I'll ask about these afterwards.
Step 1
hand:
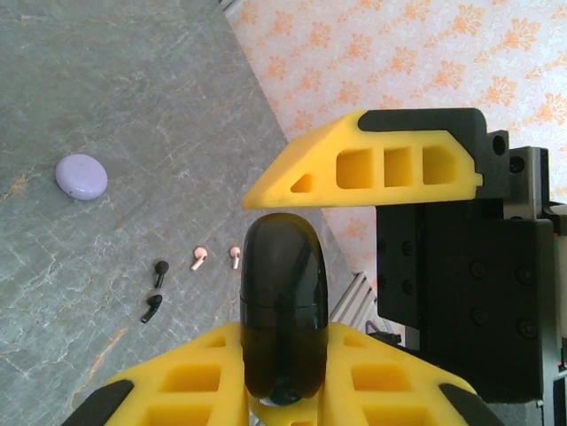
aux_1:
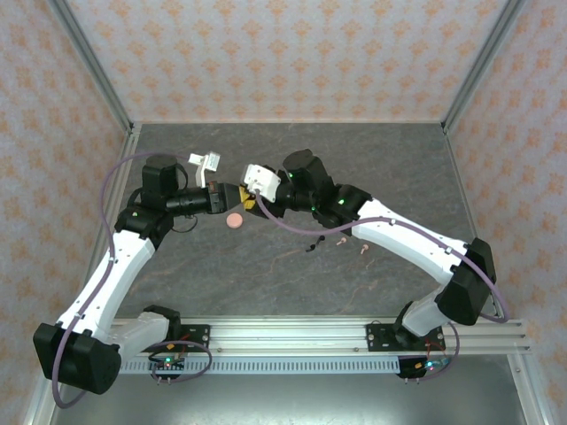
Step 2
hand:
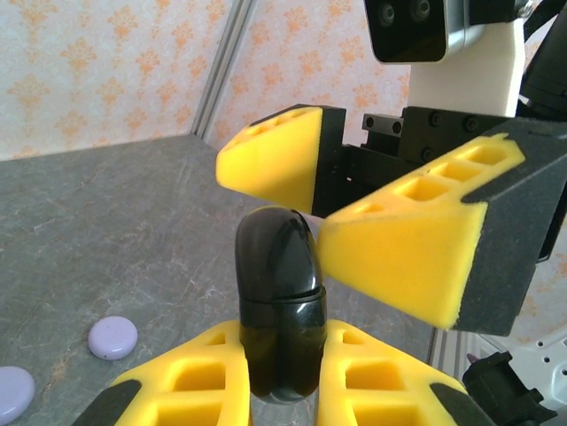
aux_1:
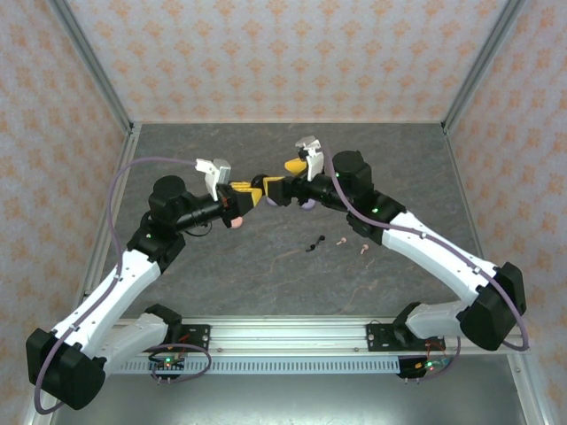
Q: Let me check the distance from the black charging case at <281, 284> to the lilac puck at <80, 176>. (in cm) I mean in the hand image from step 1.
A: 34.8 cm.
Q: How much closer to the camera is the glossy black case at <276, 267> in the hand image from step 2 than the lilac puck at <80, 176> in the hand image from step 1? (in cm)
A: 27.7 cm.
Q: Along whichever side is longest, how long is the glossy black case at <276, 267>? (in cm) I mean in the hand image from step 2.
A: 4.4 cm.
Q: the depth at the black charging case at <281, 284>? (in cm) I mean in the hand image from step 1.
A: 7.2 cm.
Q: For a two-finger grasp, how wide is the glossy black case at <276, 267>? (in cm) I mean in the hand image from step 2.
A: 1.9 cm.
